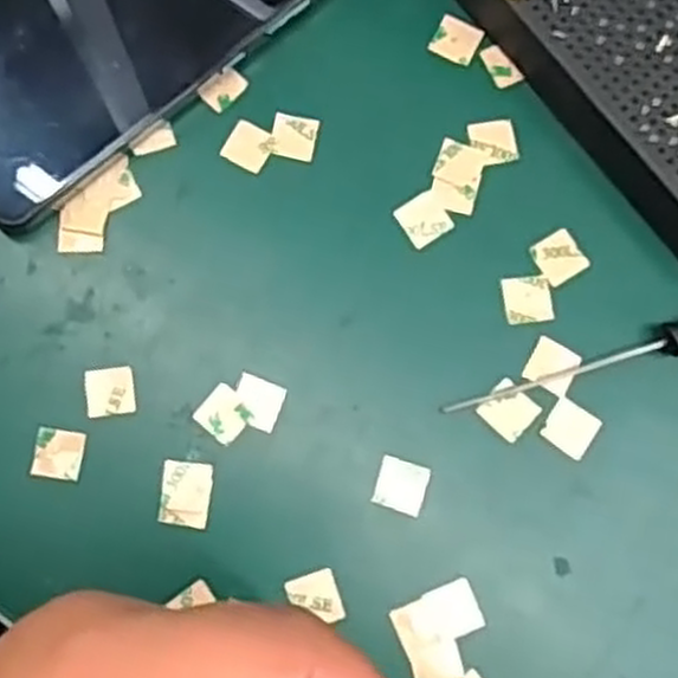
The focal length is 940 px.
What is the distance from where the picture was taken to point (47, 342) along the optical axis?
30.4cm

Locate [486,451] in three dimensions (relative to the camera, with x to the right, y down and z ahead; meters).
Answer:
(0.047, 0.036, 0.313)

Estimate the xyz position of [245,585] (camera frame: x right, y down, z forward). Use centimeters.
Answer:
(-3.0, 7.7, 29.8)

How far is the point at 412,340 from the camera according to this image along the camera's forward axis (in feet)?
1.04

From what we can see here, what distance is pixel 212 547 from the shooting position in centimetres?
30.0

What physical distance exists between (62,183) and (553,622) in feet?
0.70

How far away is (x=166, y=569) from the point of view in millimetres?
296

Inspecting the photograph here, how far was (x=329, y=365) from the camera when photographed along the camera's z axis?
313 millimetres

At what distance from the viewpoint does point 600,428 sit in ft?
1.04

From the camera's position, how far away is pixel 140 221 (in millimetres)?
312

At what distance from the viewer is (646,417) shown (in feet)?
1.05

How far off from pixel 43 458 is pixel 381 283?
126 millimetres

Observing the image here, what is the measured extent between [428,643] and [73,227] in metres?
0.18

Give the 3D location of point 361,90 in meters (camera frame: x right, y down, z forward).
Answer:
(0.008, -0.087, 0.328)

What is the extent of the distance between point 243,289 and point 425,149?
8.0 centimetres

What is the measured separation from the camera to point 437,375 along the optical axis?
1.037 feet

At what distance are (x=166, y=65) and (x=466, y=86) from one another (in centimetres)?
10.6

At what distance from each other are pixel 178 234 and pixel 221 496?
88 mm
